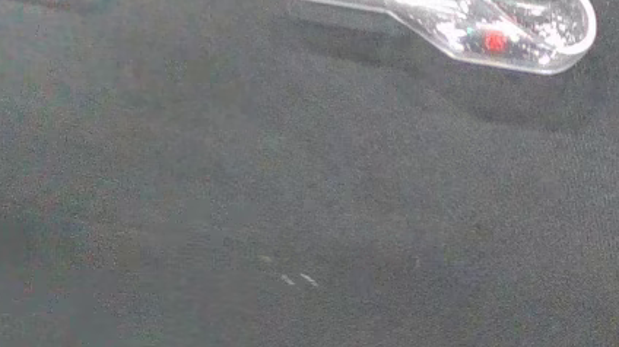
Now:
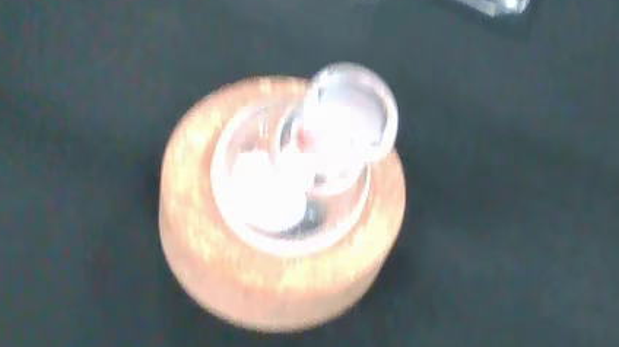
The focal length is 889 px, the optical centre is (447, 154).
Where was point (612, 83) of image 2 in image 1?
[228, 44]
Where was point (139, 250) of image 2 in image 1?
out of view
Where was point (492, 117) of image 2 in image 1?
[39, 127]
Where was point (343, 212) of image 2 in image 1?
out of view
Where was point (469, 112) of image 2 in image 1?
[5, 128]
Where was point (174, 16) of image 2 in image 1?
out of view
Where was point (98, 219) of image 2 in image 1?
out of view
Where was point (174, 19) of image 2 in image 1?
out of view
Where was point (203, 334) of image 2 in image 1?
out of view
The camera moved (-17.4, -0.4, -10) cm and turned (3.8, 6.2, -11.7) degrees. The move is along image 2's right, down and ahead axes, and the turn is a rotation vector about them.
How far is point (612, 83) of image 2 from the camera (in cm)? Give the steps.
Match in image 1: (228, 44)
Lens distortion: small
With the camera's turn undone = (228, 44) rotated by (-3.8, -6.2, 11.7) degrees = (147, 48)
Shift in x = 147 - 612 = -465 px
Pixels from centre = 147 - 447 = -300 px
Depth = (focal length * move right - pixels from centre * move ahead) / shift = (889 * (-17.4) - (-300) * (-10)) / (-465) = (-15468.6 - 3000) / (-465) = -18468.6 / (-465) = 39.7 cm
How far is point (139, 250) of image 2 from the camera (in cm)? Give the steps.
Match in image 1: out of view, so can't triangulate
Estimated depth: about 29.5 cm
